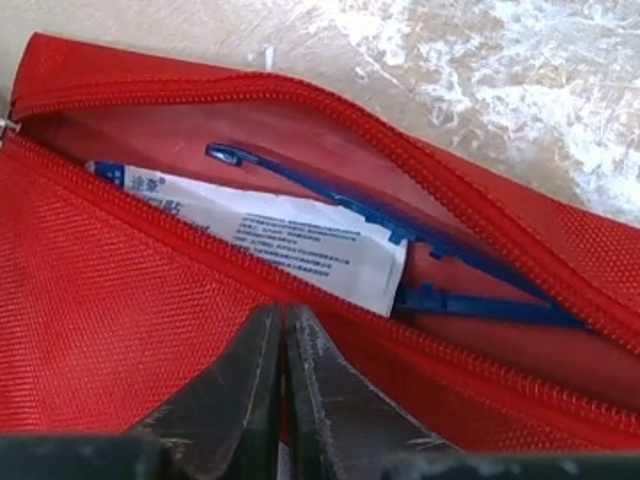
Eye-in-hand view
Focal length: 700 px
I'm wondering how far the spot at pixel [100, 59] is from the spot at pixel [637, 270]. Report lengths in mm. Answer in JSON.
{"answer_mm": 132}

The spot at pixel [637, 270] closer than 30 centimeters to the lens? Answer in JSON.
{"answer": true}

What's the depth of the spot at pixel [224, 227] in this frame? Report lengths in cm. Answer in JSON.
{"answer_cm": 16.8}

